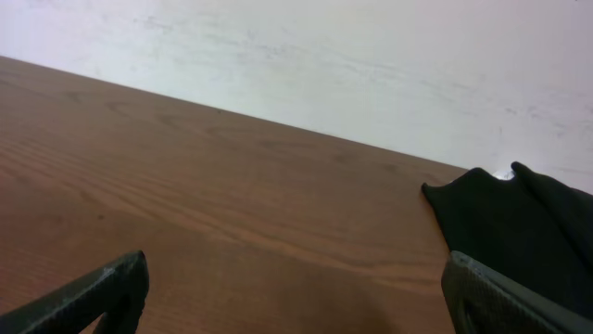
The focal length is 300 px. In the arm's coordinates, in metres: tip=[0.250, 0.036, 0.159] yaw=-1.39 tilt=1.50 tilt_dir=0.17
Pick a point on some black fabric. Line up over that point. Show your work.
Black fabric: pixel (515, 222)
Spot straight below the gripper: below the image
Gap right in the image ≈ 0.307 m
Gap up in the image ≈ 0.238 m
Image right, in the arm's axes = (cos(yaw), sin(yaw)) = (cos(-1.39), sin(-1.39)) = (0.180, -0.984)
Image up, in the arm's axes = (-sin(yaw), cos(yaw)) = (0.984, 0.180)
Move = gap right * image right + gap up * image up = 0.307 * (0.180, -0.984) + 0.238 * (0.984, 0.180) = (0.289, -0.259) m
Target = tip + move = (0.250, 0.036) + (0.289, -0.259) = (0.539, -0.223) m
Distance to move = sqrt(0.289^2 + (-0.259)^2) = 0.388 m
Lined up before the move (within 0.02 m)? 0.388 >= 0.02, so no
